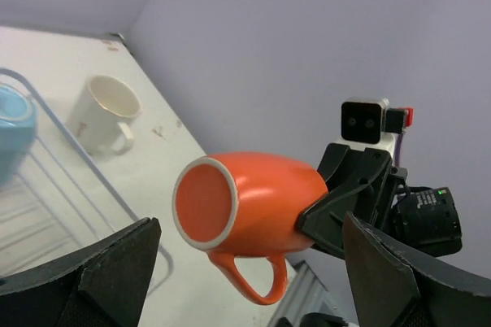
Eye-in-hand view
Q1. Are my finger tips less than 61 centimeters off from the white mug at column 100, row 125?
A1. Yep.

